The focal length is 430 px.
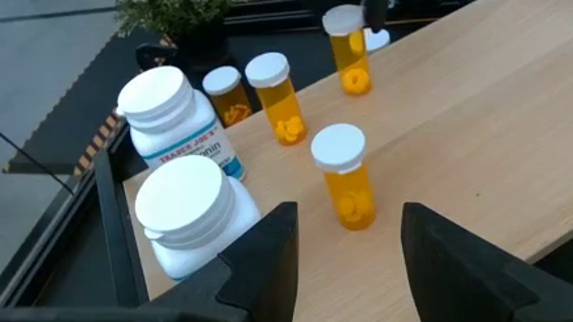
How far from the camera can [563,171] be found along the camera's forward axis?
0.227m

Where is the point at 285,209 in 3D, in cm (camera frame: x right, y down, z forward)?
(0.0, 1.1, 10.2)

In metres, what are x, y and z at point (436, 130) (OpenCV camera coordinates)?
(0.098, -0.020, 0.271)

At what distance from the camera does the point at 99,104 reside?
7.133 feet

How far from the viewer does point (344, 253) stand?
0.233m

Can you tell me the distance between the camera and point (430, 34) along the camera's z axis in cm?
33.8

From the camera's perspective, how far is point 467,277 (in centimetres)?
6.9

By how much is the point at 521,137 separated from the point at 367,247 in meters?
0.118

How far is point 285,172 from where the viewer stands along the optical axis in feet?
0.924

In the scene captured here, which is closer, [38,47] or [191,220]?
[191,220]

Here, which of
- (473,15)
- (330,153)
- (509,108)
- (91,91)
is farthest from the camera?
(91,91)

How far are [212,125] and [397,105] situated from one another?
131 millimetres

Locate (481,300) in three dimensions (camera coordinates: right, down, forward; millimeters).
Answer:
(30, 22, 65)

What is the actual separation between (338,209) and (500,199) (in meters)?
0.089

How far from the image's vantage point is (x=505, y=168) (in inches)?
9.39

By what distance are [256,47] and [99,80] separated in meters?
1.954

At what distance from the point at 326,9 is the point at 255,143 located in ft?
0.346

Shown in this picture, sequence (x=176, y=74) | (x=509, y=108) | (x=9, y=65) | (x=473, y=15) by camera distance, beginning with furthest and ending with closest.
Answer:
(x=9, y=65)
(x=473, y=15)
(x=509, y=108)
(x=176, y=74)

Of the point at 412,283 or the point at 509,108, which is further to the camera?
the point at 509,108

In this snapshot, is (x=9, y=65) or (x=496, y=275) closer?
(x=496, y=275)

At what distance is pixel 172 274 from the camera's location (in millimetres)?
184

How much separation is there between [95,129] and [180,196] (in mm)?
2063

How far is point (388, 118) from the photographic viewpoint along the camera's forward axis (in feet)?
0.950
